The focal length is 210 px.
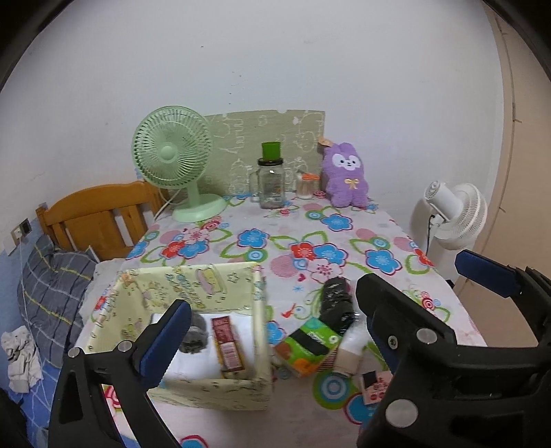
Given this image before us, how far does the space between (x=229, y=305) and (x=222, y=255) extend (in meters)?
0.169

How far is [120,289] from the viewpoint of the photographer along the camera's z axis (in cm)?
21.8

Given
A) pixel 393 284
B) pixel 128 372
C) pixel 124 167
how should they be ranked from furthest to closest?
pixel 124 167 > pixel 393 284 > pixel 128 372

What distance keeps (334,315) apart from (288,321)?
0.073 m

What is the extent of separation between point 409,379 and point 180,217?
0.629 meters

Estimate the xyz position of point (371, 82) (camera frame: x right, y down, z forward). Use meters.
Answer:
(0.318, -0.539, 0.517)

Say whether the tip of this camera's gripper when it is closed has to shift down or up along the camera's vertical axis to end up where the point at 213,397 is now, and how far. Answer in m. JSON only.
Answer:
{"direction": "down", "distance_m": 0.103}

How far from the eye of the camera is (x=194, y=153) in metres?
0.435

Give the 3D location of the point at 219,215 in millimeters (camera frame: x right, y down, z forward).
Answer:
(-166, -74, 591)

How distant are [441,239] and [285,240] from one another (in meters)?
0.636

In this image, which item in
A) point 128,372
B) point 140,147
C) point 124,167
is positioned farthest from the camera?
point 124,167

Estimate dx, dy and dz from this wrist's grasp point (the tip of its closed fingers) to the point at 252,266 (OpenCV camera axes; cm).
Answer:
(-3.0, -0.4, 12.2)

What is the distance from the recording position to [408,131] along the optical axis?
0.613 metres

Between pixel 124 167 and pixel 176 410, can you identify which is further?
pixel 124 167

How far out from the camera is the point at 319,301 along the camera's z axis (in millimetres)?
322

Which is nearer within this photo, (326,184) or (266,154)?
(266,154)

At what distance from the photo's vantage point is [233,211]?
1.993ft

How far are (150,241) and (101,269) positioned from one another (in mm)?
290

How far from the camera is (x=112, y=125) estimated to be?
1.690ft

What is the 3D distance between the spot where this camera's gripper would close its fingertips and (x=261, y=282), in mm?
103

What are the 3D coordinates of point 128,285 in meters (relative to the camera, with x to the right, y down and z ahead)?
(-0.206, 0.062, 0.237)

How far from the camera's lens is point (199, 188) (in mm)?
702

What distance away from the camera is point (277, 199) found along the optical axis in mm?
594

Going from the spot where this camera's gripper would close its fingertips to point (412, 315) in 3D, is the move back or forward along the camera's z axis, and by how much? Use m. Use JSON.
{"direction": "back", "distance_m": 0.074}

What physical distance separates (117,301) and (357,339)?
320 millimetres

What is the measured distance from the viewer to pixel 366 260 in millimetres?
401
